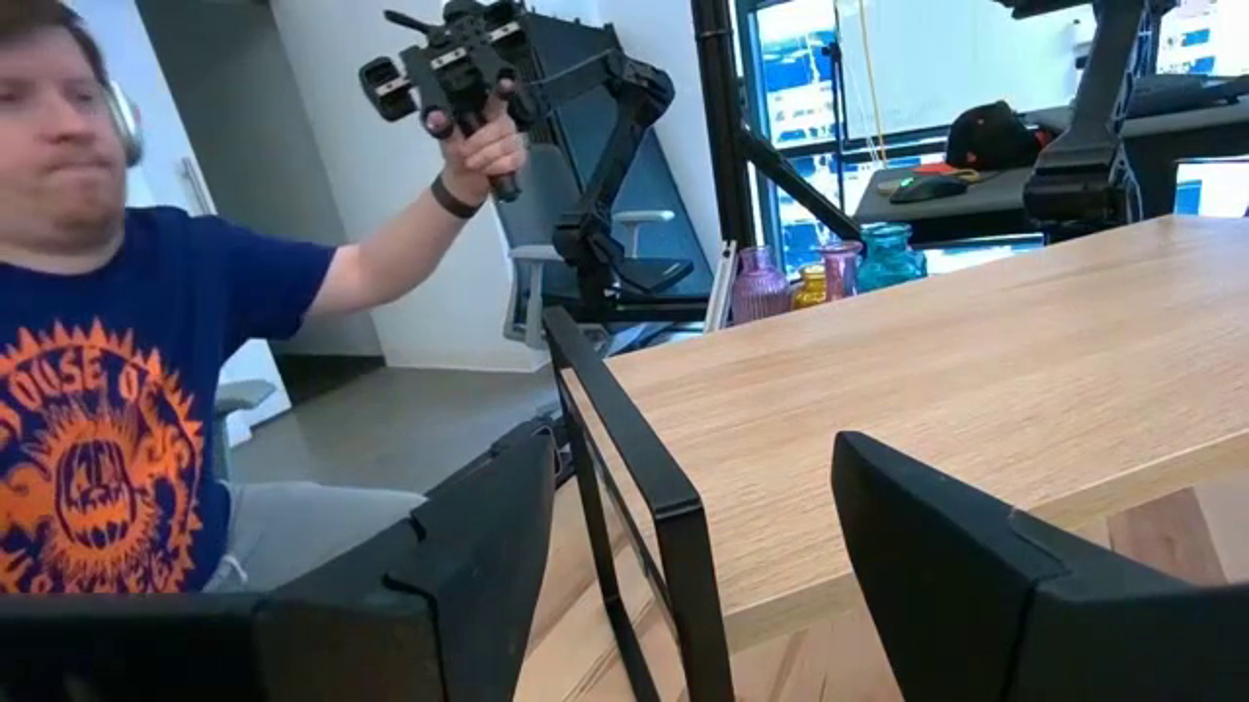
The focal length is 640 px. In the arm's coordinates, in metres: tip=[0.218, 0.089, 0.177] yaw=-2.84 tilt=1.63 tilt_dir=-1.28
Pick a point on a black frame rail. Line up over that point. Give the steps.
Black frame rail: at (687, 595)
Going straight down, the gripper lands at: (732, 691)
Offset right in the image ≈ -0.006 m
Offset up in the image ≈ 0.014 m
Image right, in the arm's axes = (cos(yaw), sin(yaw)) = (cos(-2.84), sin(-2.84)) = (-0.955, -0.297)
Image up, in the arm's axes = (-sin(yaw), cos(yaw)) = (0.297, -0.955)
Move = offset right · image right + offset up · image up = -0.006 · (-0.955, -0.297) + 0.014 · (0.297, -0.955) = (0.010, -0.012) m
Target = tip + move = (0.218, 0.089) + (0.010, -0.012) = (0.228, 0.077) m
Distance to move = √(0.010² + (-0.012)²) = 0.016 m
Lined up to begin with (within 0.02 m)? 0.016 < 0.02, so yes
